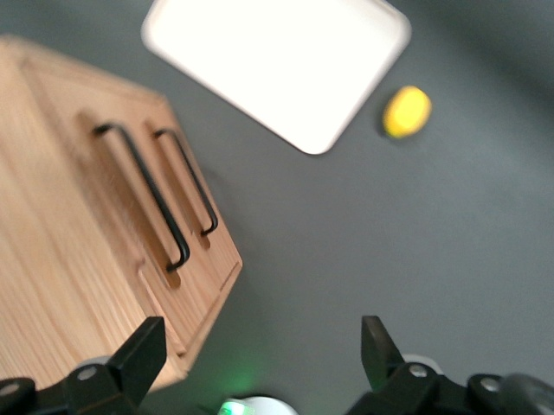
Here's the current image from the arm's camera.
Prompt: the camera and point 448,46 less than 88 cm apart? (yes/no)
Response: yes

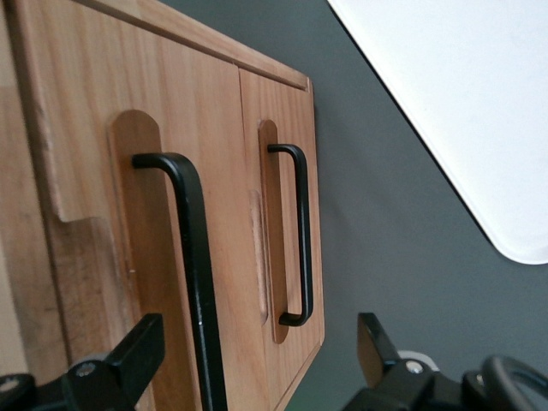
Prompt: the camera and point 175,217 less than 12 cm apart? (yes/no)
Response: no

